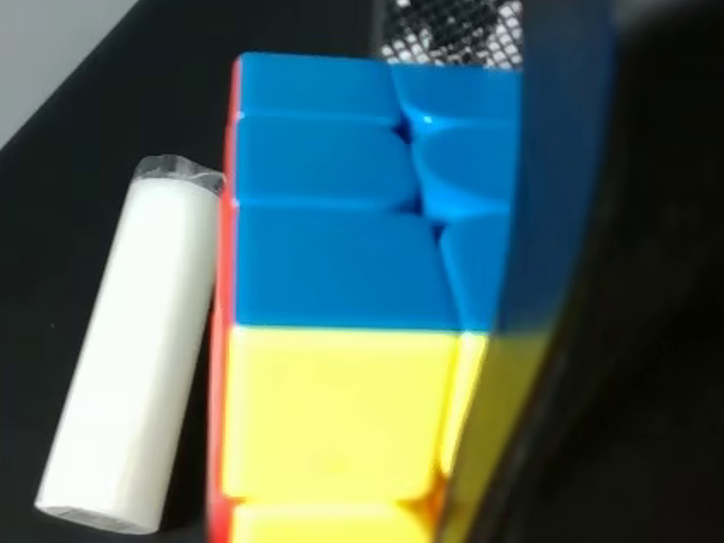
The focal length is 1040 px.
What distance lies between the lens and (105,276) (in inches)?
18.09

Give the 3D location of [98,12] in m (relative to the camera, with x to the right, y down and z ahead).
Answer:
(-0.147, -0.145, 0.570)

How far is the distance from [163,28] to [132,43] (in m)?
0.019

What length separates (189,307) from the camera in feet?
1.485

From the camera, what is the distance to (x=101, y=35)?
0.575m

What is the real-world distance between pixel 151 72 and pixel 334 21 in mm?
103

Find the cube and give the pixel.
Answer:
[327,331]

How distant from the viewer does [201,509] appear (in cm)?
43.9

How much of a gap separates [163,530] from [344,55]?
0.244 meters

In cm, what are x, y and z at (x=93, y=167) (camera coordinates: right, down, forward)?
(-14.0, -5.4, 53.3)

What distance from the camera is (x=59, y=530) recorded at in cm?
45.2

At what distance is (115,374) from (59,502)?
5.5 centimetres

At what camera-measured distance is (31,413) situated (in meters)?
0.480

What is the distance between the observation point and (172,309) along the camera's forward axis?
1.464 feet

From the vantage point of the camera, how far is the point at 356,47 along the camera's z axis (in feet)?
1.712
